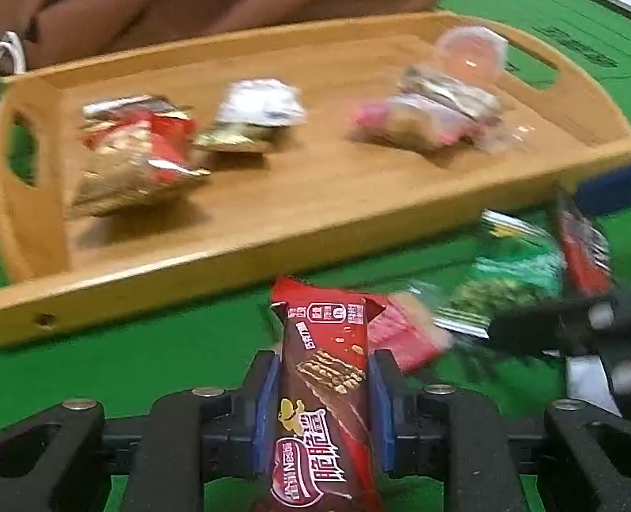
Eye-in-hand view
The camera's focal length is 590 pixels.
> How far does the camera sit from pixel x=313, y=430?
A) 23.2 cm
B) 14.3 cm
B
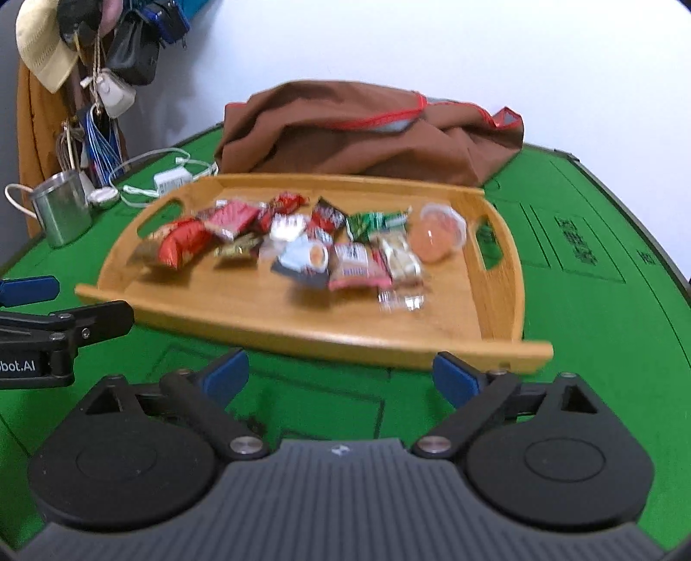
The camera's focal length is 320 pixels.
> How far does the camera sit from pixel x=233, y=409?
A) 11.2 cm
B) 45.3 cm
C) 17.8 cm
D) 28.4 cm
C
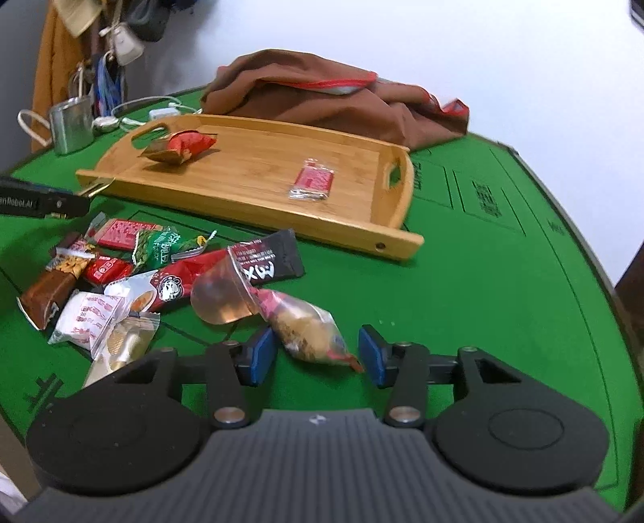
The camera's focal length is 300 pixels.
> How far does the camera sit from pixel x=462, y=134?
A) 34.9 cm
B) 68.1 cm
B
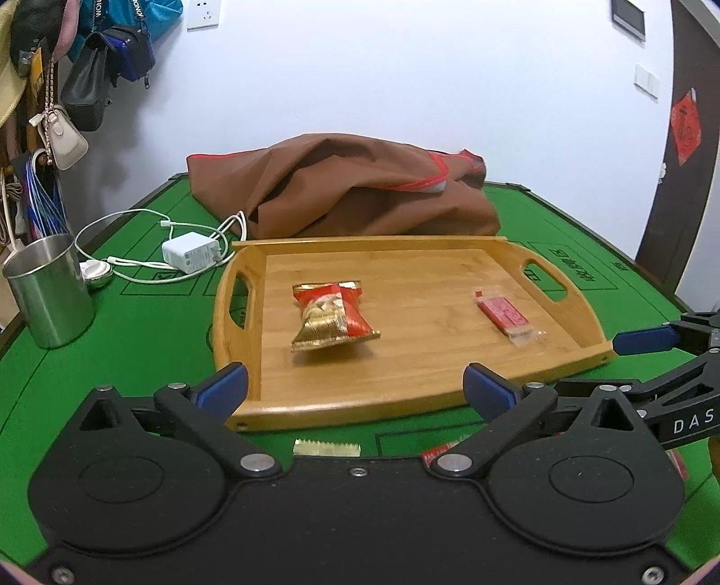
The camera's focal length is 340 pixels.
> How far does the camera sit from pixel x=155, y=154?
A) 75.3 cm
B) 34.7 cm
A
